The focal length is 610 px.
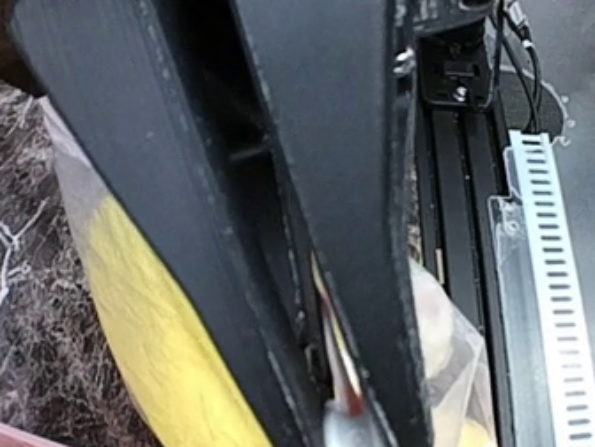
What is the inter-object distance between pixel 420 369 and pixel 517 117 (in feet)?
1.653

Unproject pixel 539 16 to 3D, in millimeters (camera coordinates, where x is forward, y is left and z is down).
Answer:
(604, -264, -226)

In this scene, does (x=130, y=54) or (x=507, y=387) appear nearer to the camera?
(x=130, y=54)

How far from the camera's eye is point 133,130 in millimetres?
70

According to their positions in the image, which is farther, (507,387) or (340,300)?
(507,387)

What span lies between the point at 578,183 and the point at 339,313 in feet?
1.605

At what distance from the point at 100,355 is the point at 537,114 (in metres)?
0.432

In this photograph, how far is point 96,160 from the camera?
0.234 ft

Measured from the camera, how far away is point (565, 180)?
497 millimetres

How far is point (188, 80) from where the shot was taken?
7.2 centimetres

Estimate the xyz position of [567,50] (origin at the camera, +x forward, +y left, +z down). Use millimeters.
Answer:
(579, -283, -181)

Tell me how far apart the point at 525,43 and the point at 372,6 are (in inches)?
21.74

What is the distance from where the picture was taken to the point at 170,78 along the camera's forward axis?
6.8 cm

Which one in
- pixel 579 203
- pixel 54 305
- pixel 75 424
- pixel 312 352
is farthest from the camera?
pixel 579 203

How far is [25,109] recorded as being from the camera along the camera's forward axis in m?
0.535

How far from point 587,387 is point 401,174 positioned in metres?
0.409

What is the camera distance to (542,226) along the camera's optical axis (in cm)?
47.4

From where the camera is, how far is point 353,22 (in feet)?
0.211

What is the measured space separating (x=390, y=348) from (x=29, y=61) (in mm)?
57

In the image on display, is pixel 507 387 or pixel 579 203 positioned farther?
pixel 579 203

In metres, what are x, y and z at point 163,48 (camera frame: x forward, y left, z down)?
(0.068, 0.016, -0.020)

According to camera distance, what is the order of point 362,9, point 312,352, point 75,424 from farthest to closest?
point 75,424 → point 312,352 → point 362,9

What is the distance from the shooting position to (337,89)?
0.217 feet
